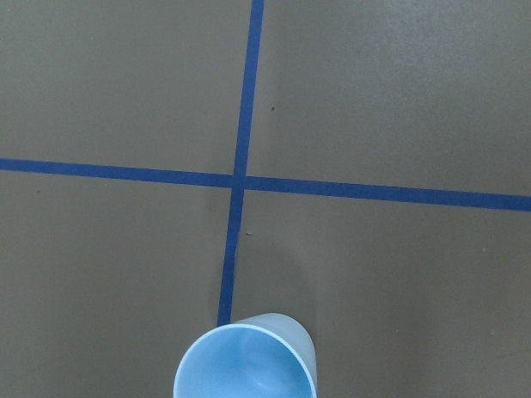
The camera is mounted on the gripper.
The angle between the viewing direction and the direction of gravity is 14°.
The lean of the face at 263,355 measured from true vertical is 90°.
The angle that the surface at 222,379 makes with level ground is 85°.
